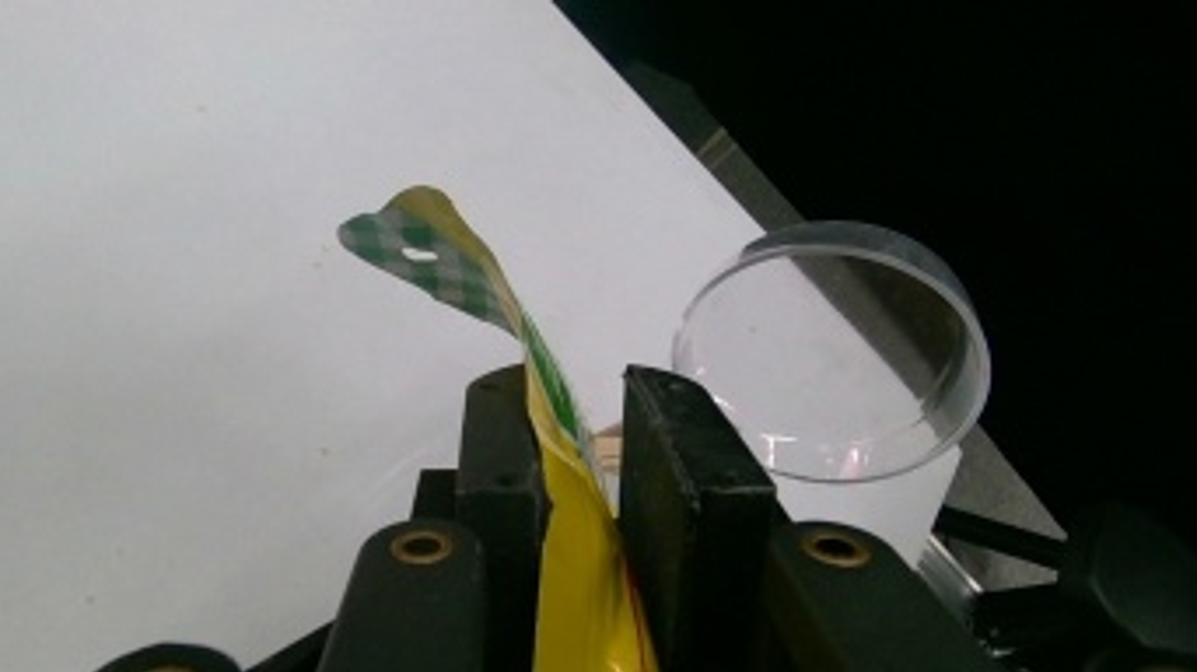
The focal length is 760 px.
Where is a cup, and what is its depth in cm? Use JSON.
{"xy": [831, 344], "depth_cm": 21.3}
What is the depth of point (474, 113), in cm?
37.7
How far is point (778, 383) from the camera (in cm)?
22.3
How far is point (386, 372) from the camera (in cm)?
31.0
